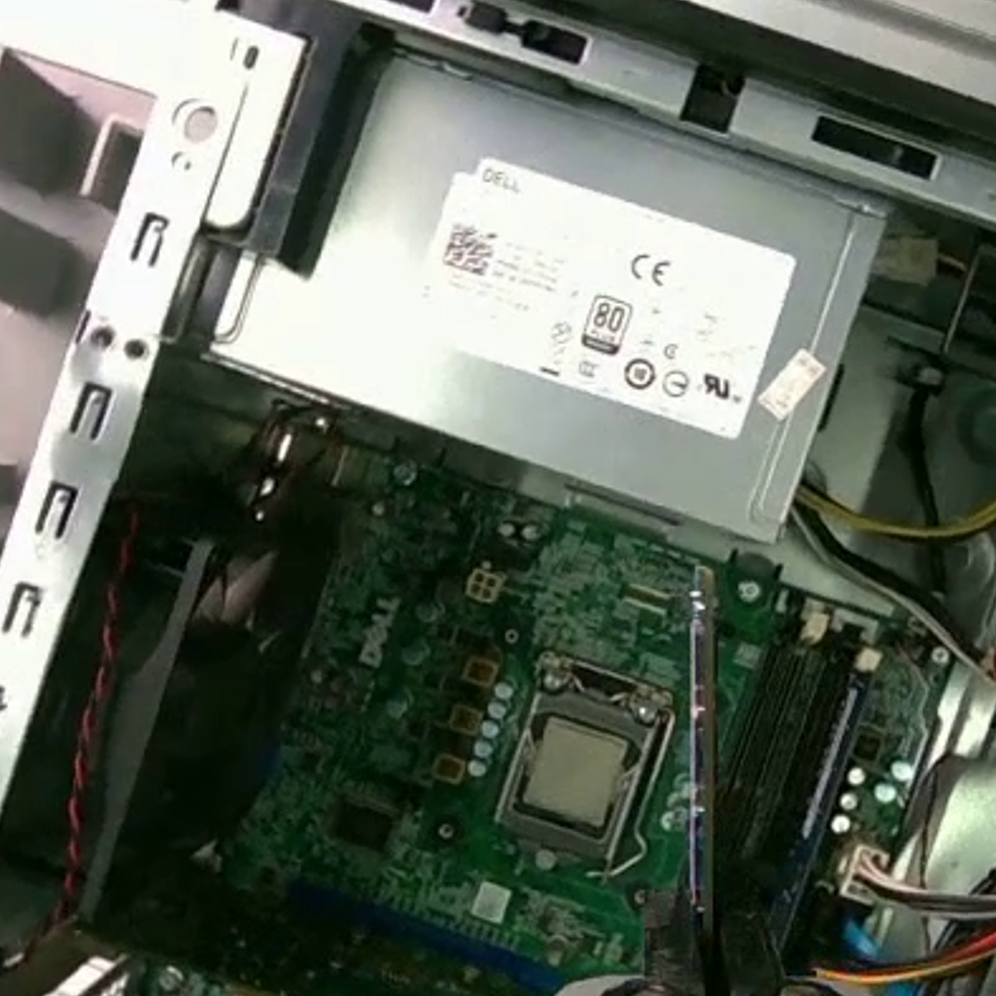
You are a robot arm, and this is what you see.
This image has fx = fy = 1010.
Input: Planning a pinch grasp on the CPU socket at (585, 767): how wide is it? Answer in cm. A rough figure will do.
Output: 5 centimetres
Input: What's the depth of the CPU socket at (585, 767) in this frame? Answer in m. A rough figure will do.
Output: 0.36 metres
